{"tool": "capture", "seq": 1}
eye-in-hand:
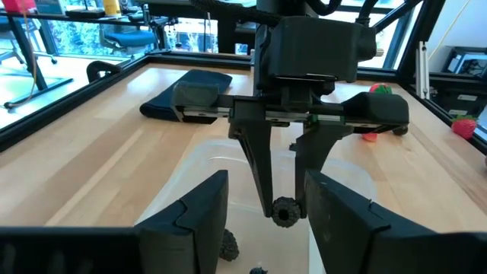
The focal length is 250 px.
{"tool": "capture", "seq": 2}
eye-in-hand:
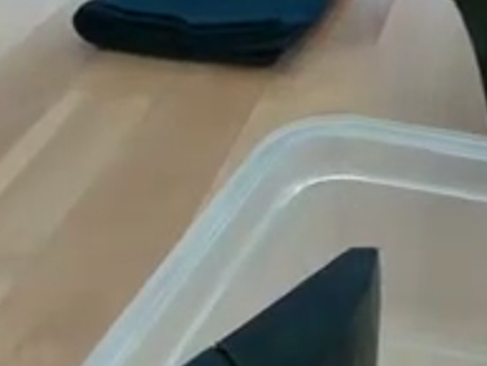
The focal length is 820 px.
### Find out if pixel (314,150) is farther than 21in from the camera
no

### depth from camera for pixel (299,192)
around 10.0in

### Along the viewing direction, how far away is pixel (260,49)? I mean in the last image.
around 17.4in

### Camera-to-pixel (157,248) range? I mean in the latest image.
around 13.1in

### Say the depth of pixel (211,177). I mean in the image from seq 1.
around 3.8in

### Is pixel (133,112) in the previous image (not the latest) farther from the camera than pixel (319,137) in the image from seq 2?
yes

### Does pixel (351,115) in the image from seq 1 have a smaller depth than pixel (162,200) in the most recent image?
yes

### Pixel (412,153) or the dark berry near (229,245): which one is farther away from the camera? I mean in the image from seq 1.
pixel (412,153)

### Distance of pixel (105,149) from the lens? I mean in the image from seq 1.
around 14.1in

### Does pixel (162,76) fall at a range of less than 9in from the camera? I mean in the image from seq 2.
no

